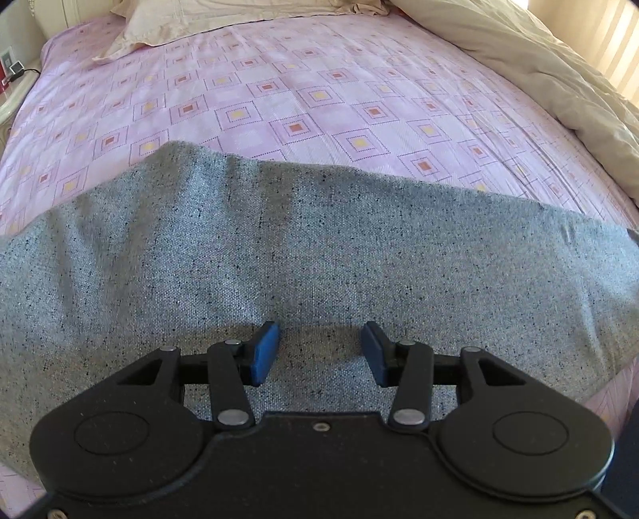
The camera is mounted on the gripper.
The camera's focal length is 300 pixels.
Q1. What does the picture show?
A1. A black gripper with blue-tipped fingers is over a speckled grey cloth lying on a bed with a pink patterned sheet and cream bedding.

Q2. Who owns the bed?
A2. Can't tell from the photo.

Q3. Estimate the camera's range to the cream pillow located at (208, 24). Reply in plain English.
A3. The z-distance from the camera to the cream pillow located at (208, 24) is 395 mm.

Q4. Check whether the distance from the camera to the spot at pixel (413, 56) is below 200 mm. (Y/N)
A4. N.

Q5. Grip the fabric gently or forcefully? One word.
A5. Gently

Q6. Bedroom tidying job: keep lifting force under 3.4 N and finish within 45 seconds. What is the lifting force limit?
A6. Under 3.4 N

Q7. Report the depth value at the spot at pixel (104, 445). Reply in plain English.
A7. The spot at pixel (104, 445) lies at roughly 42 mm from the camera.

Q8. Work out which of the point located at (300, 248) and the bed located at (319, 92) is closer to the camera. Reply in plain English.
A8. Of the two, the point located at (300, 248) and the bed located at (319, 92), the one nearest the camera is the point located at (300, 248).

